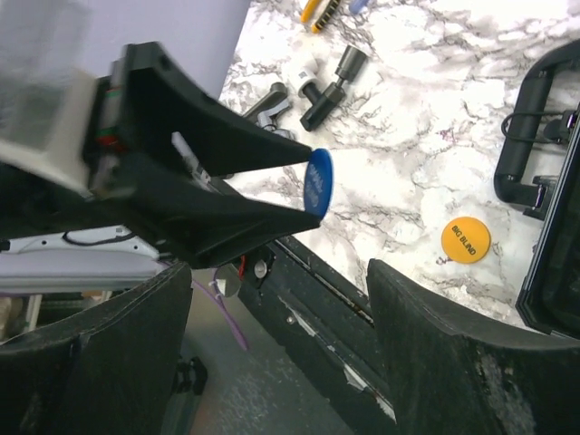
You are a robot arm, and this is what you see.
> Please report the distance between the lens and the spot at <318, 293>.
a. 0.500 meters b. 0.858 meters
a
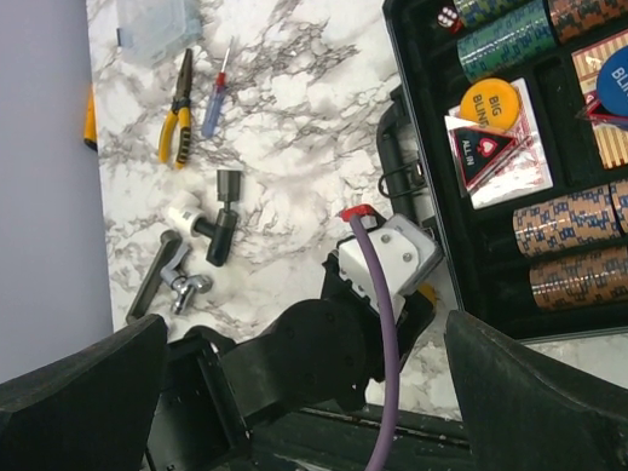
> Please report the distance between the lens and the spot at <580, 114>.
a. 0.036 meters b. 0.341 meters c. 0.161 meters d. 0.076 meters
b
